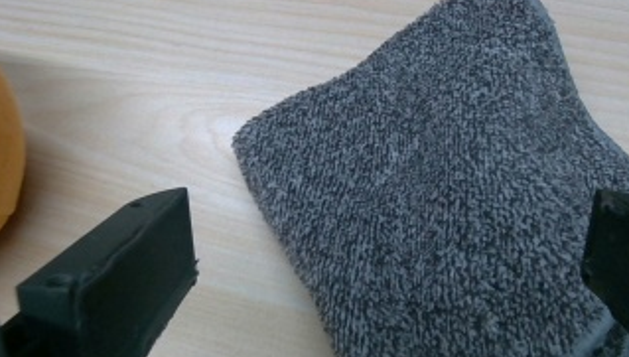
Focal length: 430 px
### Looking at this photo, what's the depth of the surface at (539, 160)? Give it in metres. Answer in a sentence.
Looking through the camera, the surface at (539, 160) is about 0.134 metres away.

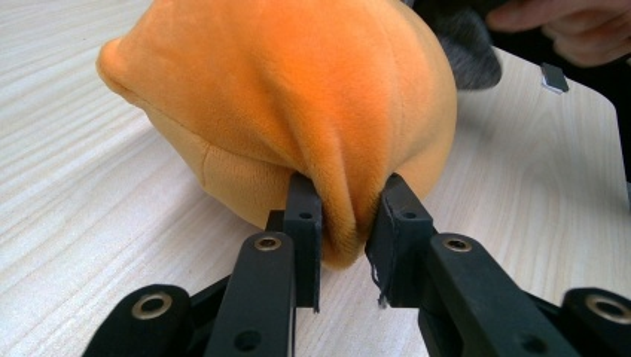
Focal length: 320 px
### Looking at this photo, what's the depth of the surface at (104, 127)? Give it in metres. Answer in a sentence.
Looking through the camera, the surface at (104, 127) is about 0.182 metres away.

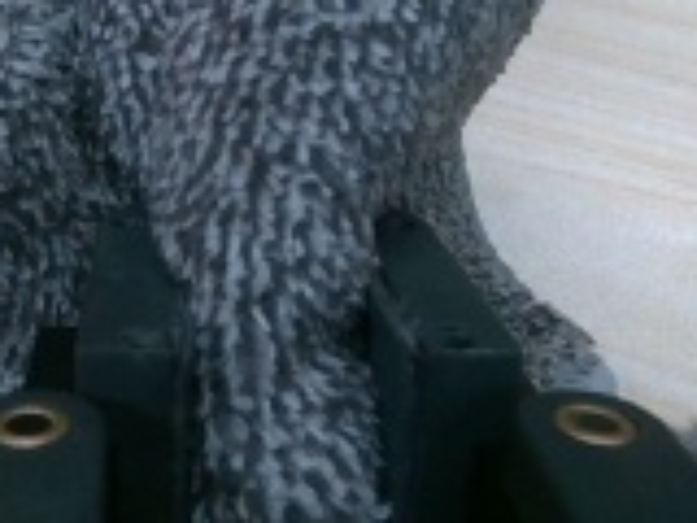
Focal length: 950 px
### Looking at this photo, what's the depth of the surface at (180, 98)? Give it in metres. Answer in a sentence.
Looking through the camera, the surface at (180, 98) is about 0.086 metres away.

